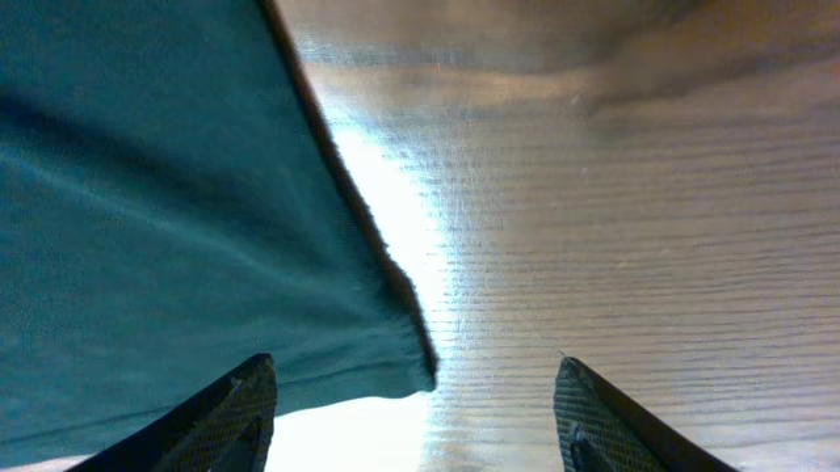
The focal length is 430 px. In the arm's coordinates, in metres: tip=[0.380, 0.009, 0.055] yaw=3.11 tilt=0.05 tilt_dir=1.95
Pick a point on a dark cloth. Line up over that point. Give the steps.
Dark cloth: pixel (188, 261)
Going straight down, the gripper lands at: (413, 243)
Offset right in the picture ≈ -0.086 m
Offset up in the picture ≈ -0.010 m
Picture right, in the arm's axes = (cos(yaw), sin(yaw)) = (cos(3.11), sin(3.11)) = (-1.000, 0.032)
Picture up, in the arm's axes = (-sin(yaw), cos(yaw)) = (-0.032, -1.000)
Move = offset right · picture right + offset up · picture up = -0.086 · (-1.000, 0.032) + (-0.010) · (-0.032, -1.000) = (0.086, 0.007) m
Target = tip + move = (0.380, 0.009) + (0.086, 0.007) = (0.466, 0.016) m
Distance to move = √(0.086² + 0.007²) = 0.086 m
Lined up to begin with (within 0.02 m)? 0.086 ≥ 0.02, so no
